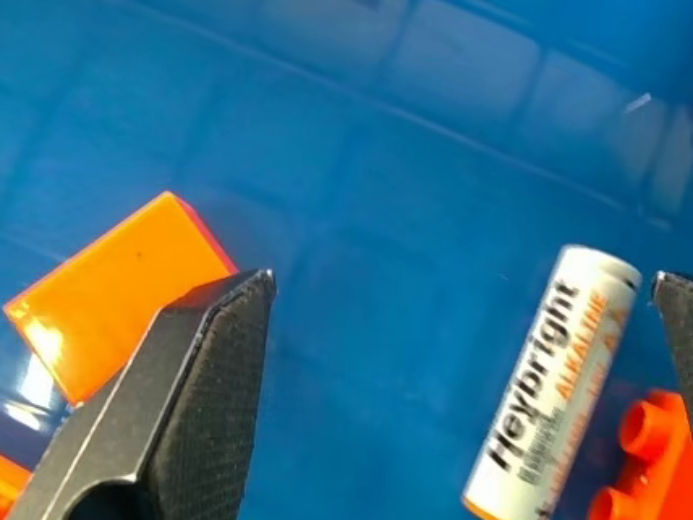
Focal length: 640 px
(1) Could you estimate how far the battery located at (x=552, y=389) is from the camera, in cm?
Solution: 11.6 cm
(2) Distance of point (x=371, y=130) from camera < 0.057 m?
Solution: nope
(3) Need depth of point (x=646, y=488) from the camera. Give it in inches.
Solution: 4.4 in
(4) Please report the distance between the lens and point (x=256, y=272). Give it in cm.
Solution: 10.4 cm
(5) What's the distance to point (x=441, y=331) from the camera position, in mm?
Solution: 124 mm
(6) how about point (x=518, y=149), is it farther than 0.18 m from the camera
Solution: nope
